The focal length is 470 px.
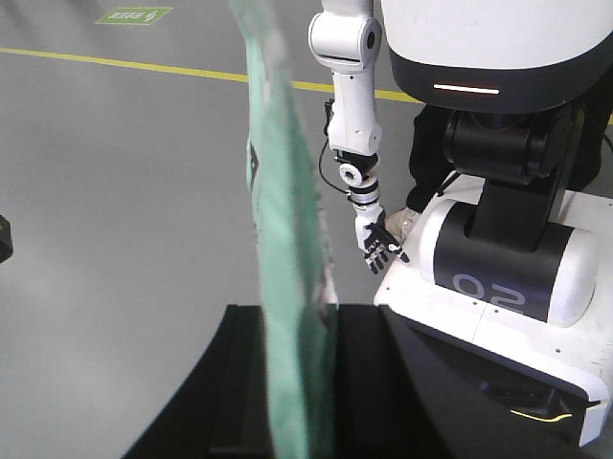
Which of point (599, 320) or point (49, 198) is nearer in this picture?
point (599, 320)

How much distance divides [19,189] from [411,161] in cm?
189.1

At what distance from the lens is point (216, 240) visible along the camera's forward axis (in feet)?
5.330

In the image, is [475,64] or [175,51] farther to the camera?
[175,51]

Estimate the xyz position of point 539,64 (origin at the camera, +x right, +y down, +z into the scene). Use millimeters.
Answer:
(235, -155, 480)

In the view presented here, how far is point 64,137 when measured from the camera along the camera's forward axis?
2514 millimetres

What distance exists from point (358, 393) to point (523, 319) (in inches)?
33.70

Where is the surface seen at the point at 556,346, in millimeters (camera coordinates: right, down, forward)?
(421, 221, 804)

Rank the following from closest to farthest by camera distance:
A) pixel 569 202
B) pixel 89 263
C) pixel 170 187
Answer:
pixel 569 202
pixel 89 263
pixel 170 187

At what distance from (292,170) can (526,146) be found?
62.5 cm

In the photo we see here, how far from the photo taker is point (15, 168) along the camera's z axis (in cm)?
240.2

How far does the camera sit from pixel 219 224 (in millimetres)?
1678

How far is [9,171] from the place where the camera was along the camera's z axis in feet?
7.886

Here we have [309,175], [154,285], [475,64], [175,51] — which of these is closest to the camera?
[309,175]

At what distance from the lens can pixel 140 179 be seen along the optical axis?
203.0cm

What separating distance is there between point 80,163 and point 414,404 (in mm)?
2465

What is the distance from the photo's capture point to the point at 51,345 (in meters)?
1.503

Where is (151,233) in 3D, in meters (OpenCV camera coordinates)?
(-0.580, 0.064, 1.753)

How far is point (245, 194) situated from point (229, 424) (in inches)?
66.80

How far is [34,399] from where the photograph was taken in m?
1.378

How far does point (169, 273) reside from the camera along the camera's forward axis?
1577 millimetres

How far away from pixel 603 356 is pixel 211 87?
214.7 cm

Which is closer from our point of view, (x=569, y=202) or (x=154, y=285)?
(x=569, y=202)
